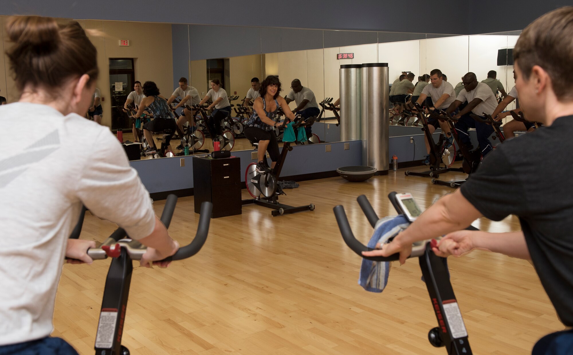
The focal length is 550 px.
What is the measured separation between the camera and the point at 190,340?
3.15 meters

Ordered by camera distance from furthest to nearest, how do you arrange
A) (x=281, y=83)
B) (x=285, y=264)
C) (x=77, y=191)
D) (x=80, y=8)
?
(x=281, y=83) → (x=80, y=8) → (x=285, y=264) → (x=77, y=191)

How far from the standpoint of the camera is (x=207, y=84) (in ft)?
25.0

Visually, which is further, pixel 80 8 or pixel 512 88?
pixel 512 88

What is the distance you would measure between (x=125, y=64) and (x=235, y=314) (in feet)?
14.7

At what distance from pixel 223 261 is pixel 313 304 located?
49.1 inches

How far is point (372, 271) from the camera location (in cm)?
165

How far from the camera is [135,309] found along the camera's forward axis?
11.9 ft

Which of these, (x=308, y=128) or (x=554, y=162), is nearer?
(x=554, y=162)

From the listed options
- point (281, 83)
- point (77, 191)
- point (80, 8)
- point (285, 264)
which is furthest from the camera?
point (281, 83)

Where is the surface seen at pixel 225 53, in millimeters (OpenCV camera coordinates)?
(-850, -1724, 7703)

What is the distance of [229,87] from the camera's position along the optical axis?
7898 mm

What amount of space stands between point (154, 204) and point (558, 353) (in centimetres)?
651

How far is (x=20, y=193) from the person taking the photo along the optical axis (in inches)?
40.0

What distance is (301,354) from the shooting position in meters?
2.96

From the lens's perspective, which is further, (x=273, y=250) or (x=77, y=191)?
(x=273, y=250)

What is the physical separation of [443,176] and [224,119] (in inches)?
144

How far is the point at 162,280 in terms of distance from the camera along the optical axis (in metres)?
4.25

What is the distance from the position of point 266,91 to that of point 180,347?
4.28 metres

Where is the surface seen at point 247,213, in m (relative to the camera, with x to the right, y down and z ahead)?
(-0.46, 0.43, 6.58)

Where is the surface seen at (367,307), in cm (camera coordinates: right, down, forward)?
(53, 85, 361)

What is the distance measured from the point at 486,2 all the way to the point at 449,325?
11729mm

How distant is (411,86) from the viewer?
32.8 feet
